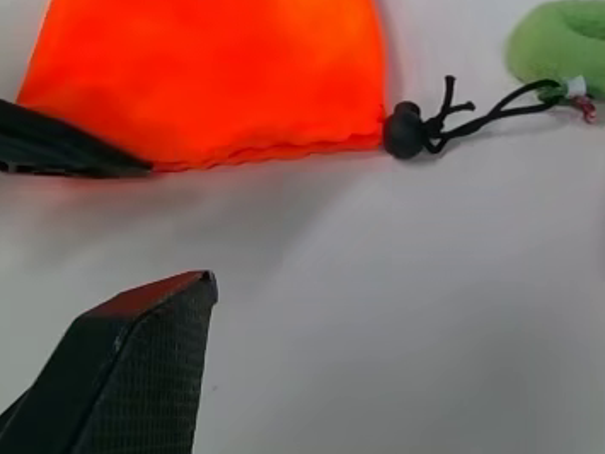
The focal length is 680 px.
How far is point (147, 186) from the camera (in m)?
0.231
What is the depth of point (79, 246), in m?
0.212
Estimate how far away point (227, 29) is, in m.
0.275
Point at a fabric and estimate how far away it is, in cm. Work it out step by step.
Location: (261, 67)
Edge pixels: (32, 60), (377, 22)
Span in pixels = √((377 - 32)² + (60 - 22)²) = 347 px
Physical span ≈ 13.8 cm
Depth = focal length · physical span / span in pixels = 680 · 13.8 / 347 = 27.0 cm
